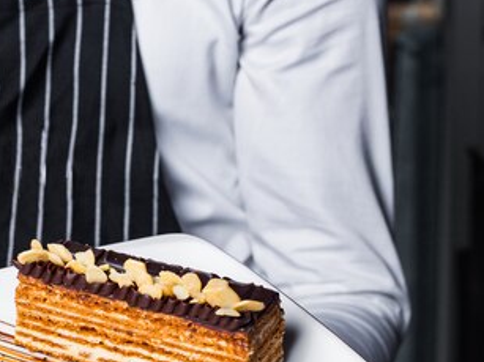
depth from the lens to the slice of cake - 1.24 m.
